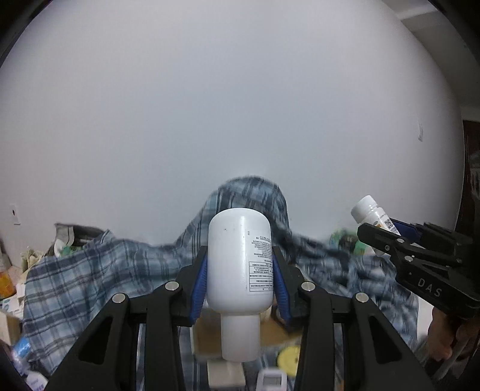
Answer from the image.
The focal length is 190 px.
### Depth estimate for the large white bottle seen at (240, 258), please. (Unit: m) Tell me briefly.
It's roughly 0.097 m from the lens.

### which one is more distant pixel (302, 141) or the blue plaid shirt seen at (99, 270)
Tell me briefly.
The more distant is pixel (302, 141).

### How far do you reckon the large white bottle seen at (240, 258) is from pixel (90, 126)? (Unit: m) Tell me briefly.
~0.550 m

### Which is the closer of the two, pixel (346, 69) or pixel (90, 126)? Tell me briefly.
Pixel (90, 126).

